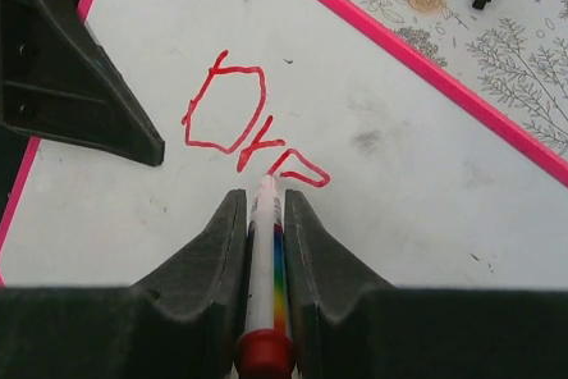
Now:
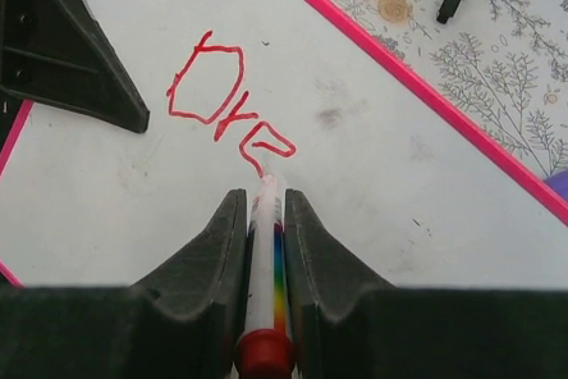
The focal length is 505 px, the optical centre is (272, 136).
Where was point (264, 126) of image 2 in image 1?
moved
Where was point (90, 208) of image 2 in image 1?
[97, 240]
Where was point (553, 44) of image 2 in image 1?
out of view
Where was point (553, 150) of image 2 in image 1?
out of view
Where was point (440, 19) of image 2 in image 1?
[476, 5]
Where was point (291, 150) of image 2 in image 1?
moved
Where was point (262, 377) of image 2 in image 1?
on the gripper
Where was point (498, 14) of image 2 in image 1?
out of view
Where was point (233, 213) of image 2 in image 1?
on the gripper
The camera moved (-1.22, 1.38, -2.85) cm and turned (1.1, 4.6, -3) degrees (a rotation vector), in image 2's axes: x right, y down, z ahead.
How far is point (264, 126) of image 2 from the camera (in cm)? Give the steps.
Same point in image 1: it moved, so can't triangulate
Estimated depth ≈ 22.8 cm
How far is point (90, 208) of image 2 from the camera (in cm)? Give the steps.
Same point in image 1: (97, 240)
Lens distortion: small
Corrected for the turn = (97, 240) rotated by (-1.1, -4.6, 3) degrees = (44, 243)
Disparity in x = 44 − 90 = -46 px
Pixels from centre = 44 − 272 = -228 px
Depth = (focal length × move right − pixels from centre × move ahead) ÷ disparity = (505 × (-1.22) − (-228) × (-2.85)) ÷ (-46) = (-616.1 − 649.8) ÷ (-46) = -1265.9 ÷ (-46) = 27.5 cm
